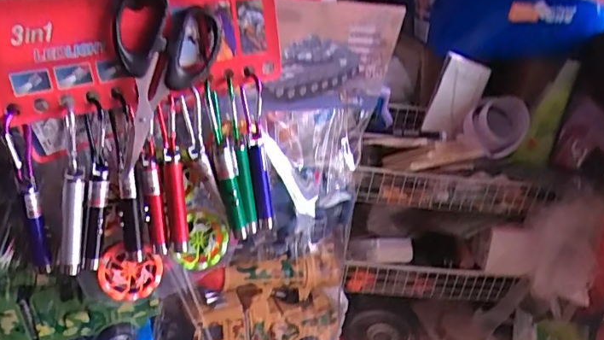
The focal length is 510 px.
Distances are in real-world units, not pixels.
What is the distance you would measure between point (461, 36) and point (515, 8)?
0.07 m

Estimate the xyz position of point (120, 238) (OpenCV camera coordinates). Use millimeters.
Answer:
(-122, 46, 346)

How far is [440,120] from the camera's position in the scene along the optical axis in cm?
63.0

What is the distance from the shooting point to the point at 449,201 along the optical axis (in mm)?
596

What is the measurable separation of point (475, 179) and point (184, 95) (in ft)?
1.22

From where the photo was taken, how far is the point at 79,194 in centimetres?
32.3

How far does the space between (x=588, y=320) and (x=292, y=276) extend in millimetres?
365

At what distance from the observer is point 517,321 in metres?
0.63

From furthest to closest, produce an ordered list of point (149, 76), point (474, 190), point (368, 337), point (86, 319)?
point (368, 337) → point (474, 190) → point (86, 319) → point (149, 76)

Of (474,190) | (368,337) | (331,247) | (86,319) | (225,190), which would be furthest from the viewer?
(368,337)

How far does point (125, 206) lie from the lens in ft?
1.10

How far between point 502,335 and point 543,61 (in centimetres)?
34.9

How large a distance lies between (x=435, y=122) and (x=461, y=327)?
26.9cm

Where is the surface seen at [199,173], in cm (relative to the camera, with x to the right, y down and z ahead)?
(-7.0, 0.3, 35.0)

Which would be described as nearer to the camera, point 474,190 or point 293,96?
point 293,96

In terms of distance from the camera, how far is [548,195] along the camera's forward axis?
59.5 centimetres

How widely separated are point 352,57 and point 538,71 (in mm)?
340

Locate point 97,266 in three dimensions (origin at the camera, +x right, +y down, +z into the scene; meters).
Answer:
(-0.133, 0.063, 0.335)

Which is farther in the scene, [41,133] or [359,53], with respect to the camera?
[359,53]

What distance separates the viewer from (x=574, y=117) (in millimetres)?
815

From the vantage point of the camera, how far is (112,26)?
30.1 cm

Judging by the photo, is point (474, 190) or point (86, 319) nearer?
point (86, 319)

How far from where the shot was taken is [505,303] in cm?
63.8
